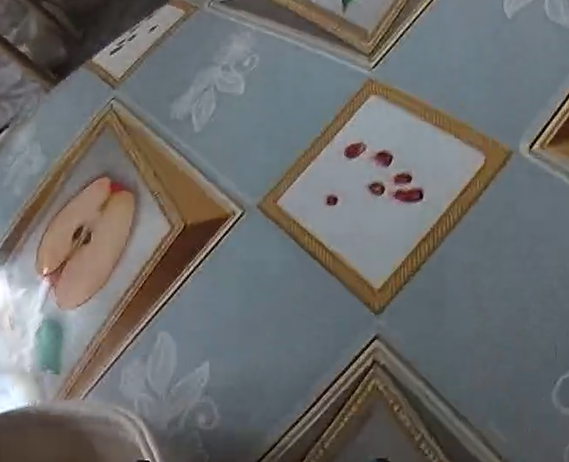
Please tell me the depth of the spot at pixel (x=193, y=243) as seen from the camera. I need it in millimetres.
187 millimetres.
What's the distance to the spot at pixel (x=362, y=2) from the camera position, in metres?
0.201 metres.
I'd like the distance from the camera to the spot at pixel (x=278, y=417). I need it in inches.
5.7 inches.
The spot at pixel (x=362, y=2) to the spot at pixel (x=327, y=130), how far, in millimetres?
65 millimetres.
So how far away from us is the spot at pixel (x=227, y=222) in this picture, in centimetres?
18.4 centimetres.
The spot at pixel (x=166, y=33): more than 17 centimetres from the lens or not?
Yes.
